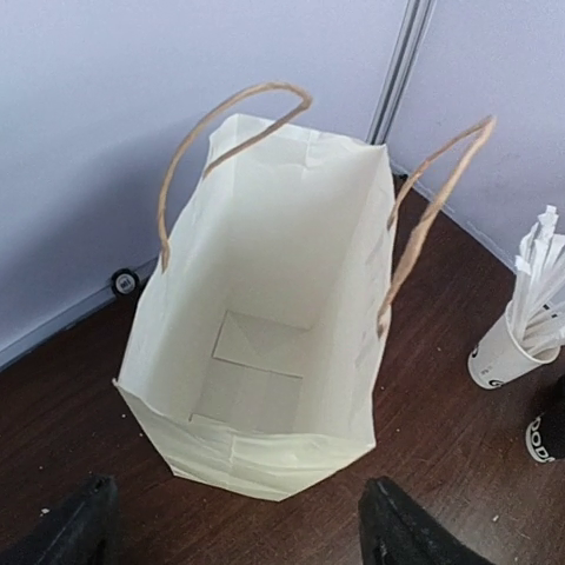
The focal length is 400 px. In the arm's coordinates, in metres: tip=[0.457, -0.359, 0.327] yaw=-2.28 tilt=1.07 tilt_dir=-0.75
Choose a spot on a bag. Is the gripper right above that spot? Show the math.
Bag: pixel (253, 358)
Going straight down, the gripper lands at: (220, 535)
Offset right in the image ≈ 0.034 m
Offset up in the image ≈ 0.199 m
Image right, in the arm's axes = (cos(yaw), sin(yaw)) = (cos(-2.28), sin(-2.28)) = (-0.651, -0.759)
Image up, in the arm's axes = (-sin(yaw), cos(yaw)) = (0.759, -0.651)
Move = offset right · image right + offset up · image up = 0.034 · (-0.651, -0.759) + 0.199 · (0.759, -0.651) = (0.129, -0.155) m
New position = tip + move = (0.457, -0.359) + (0.129, -0.155) = (0.586, -0.514) m
Length of the move = √(0.129² + (-0.155)²) = 0.202 m
Lined up (within 0.02 m)? 0.202 ≥ 0.02, so no
